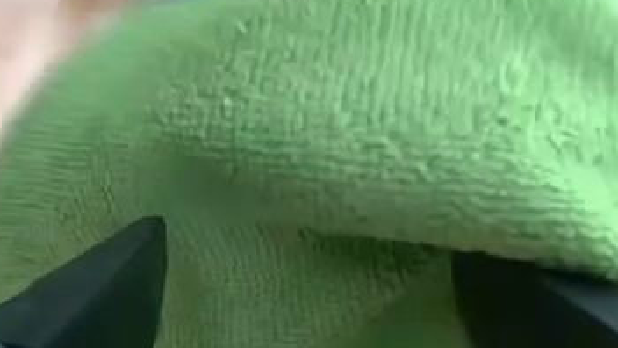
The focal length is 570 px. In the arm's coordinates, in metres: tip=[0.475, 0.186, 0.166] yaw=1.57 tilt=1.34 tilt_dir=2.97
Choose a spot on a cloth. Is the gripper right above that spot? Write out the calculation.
Cloth: pixel (395, 136)
Spot straight below the gripper: (312, 235)
Error right in the picture ≈ -0.011 m (measured parallel to the ground, though from here the point appears right of the landing spot)
Error up in the picture ≈ -0.010 m (measured parallel to the ground, though from here the point appears above the landing spot)
Picture right, in the arm's axes = (cos(yaw), sin(yaw)) = (cos(1.57), sin(1.57)) = (0.001, 1.000)
Picture up, in the arm's axes = (-sin(yaw), cos(yaw)) = (-1.000, 0.001)
Move = error right · picture right + error up · picture up = -0.011 · (0.001, 1.000) + (-0.010) · (-1.000, 0.001) = (0.010, -0.011) m
Target = tip + move = (0.475, 0.186) + (0.010, -0.011) = (0.485, 0.175) m
Distance to move = √(0.010² + (-0.011)²) = 0.015 m
Lined up (within 0.02 m)? 0.015 < 0.02, so yes
